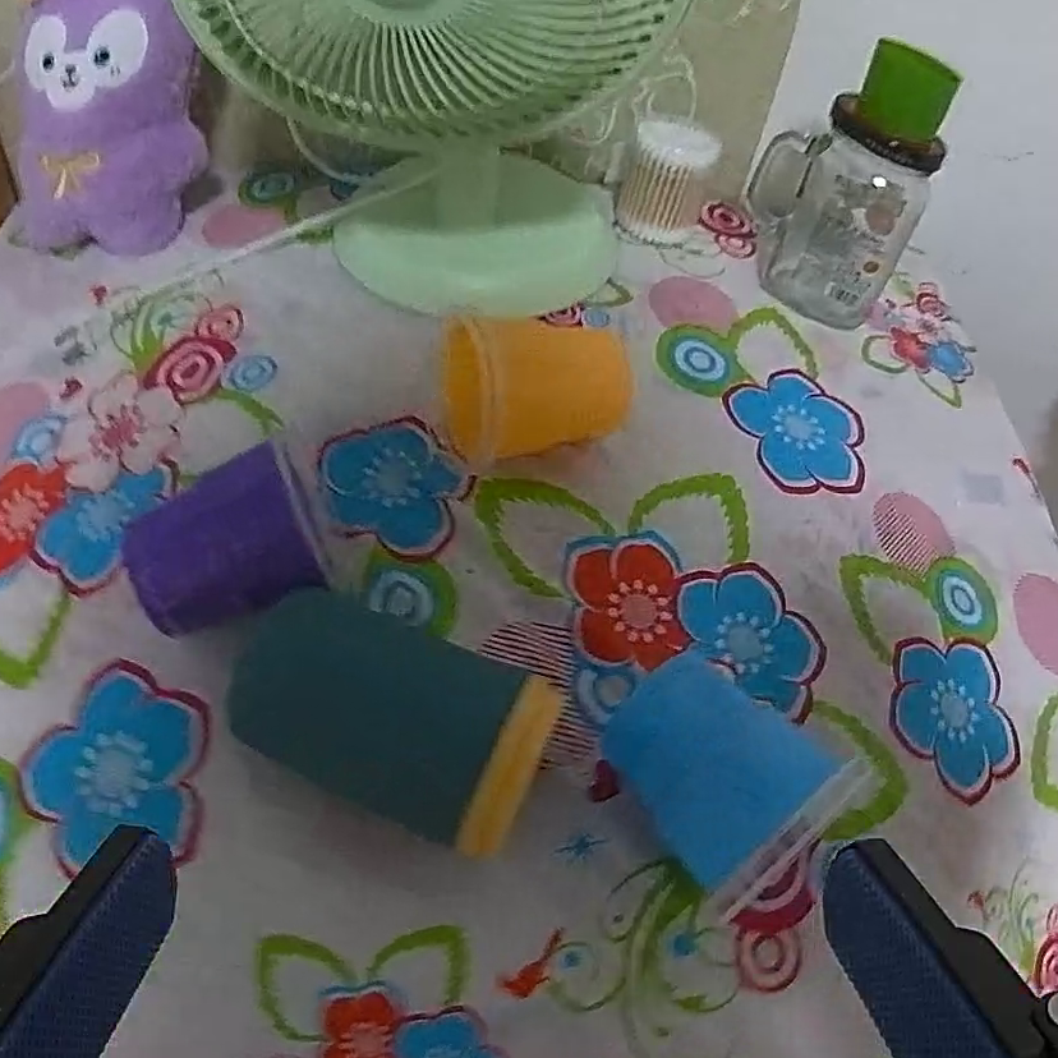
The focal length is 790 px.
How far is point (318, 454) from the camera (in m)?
0.370
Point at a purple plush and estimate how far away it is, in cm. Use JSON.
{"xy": [114, 146], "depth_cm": 37.3}
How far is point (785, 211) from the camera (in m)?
0.462
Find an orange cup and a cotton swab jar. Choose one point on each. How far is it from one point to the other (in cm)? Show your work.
Orange cup: at (525, 387), depth ≈ 32.4 cm
Cotton swab jar: at (661, 197), depth ≈ 44.8 cm
Offset across the image ≈ 19.4 cm
Depth offset = 44.8 - 32.4 = 12.4 cm
Total distance = sqrt(offset across the image^2 + depth offset^2) = sqrt(19.4^2 + 12.4^2) = 23.0 cm
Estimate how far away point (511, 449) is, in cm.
34.6
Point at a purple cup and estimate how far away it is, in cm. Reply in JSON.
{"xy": [234, 543], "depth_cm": 27.5}
